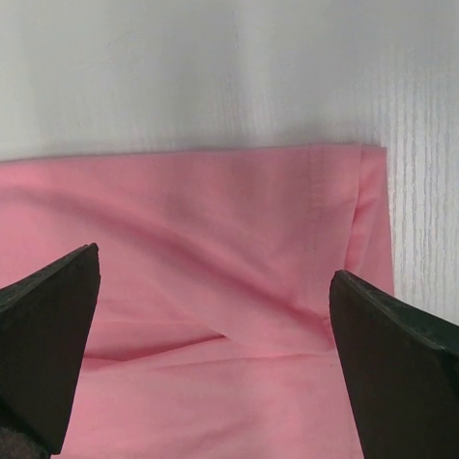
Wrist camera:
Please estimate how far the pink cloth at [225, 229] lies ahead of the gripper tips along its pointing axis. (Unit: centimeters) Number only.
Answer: 6
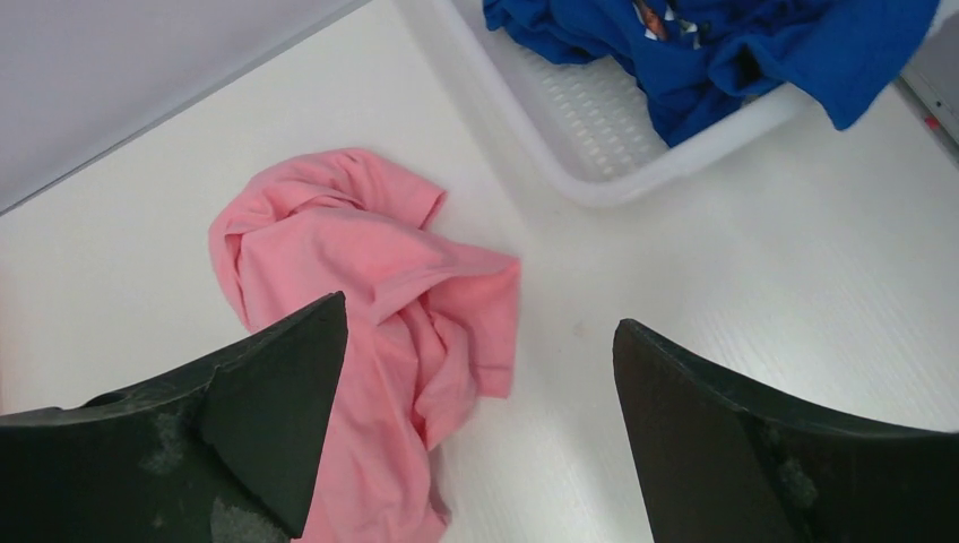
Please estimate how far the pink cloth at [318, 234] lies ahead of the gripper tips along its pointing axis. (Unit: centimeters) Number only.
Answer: 17
